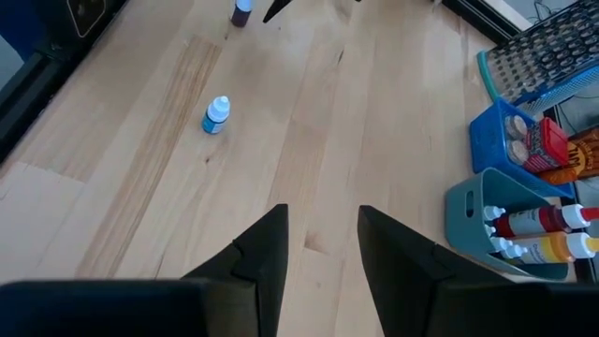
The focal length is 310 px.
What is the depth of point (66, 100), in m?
0.241
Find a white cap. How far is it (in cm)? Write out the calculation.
Pixel: (219, 108)
Endpoints: (210, 119), (228, 101)
Apparent span = sqrt((228 - 210)^2 + (119 - 101)^2) = 25 px
True span ≈ 2.2 cm
Distance = focal length * true span / apparent span = 310 * 2.2 / 25 = 27.3 cm
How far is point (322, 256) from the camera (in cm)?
29.4
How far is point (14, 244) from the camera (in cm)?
19.9
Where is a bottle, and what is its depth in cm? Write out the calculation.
Pixel: (547, 219)
Endpoints: (545, 206), (547, 231)
Apparent span = sqrt((547 - 545)^2 + (231 - 206)^2) = 25 px
True span ≈ 3.1 cm
Distance = focal length * true span / apparent span = 310 * 3.1 / 25 = 38.4 cm
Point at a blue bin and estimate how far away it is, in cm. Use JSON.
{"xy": [488, 130], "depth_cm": 44.3}
